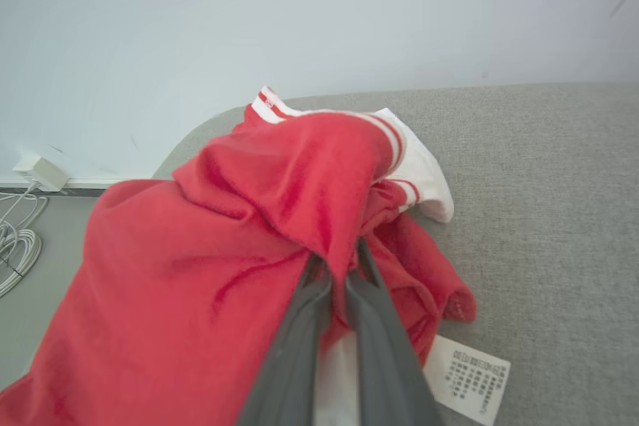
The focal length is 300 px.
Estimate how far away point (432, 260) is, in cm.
12.4
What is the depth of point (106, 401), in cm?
12.4
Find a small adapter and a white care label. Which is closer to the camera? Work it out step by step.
Small adapter: at (40, 173), depth ≈ 68.6 cm
White care label: at (470, 379), depth ≈ 11.3 cm
Comparison: 11.3 < 68.6
Answer: white care label
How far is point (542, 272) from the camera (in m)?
0.128
